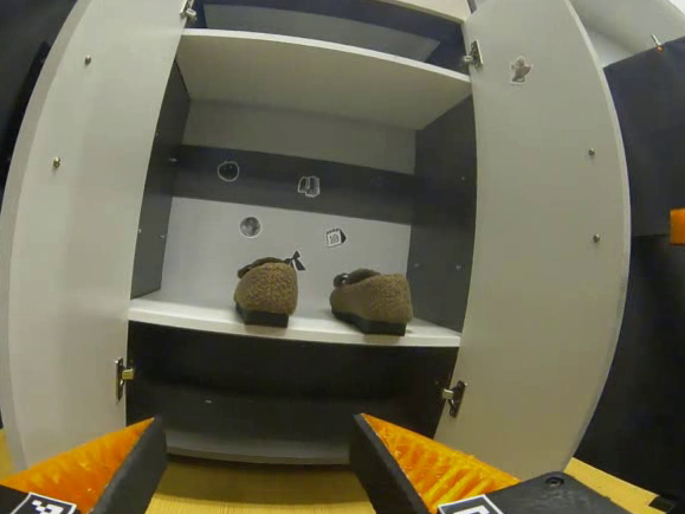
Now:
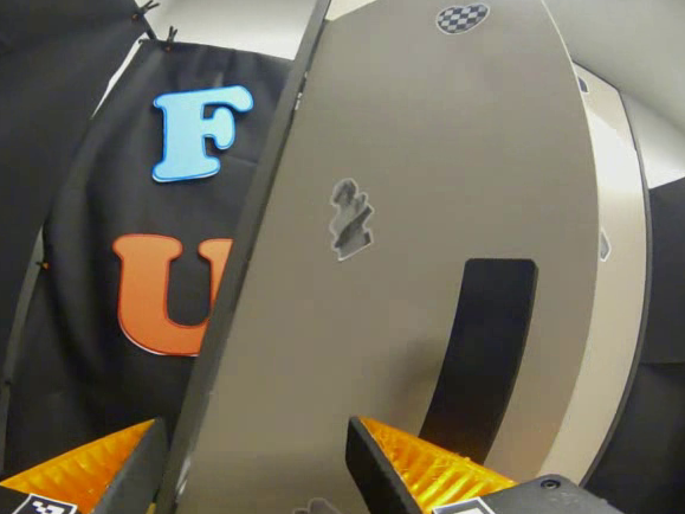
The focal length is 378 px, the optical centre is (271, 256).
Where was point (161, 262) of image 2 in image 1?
hidden
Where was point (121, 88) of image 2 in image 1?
hidden
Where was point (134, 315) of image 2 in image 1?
hidden
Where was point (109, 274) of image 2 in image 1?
hidden
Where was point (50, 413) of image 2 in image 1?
hidden
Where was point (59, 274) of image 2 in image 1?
hidden
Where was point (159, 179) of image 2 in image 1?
hidden
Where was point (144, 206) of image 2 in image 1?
hidden
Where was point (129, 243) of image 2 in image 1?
hidden
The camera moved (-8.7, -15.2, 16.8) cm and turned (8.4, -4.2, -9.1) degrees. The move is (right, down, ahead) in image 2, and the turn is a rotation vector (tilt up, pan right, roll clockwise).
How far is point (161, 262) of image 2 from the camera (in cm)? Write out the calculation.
Same point in image 1: hidden, so can't triangulate
Depth ≈ 84.9 cm
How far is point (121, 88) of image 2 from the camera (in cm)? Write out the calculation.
Same point in image 1: hidden, so can't triangulate
Depth ≈ 89.3 cm
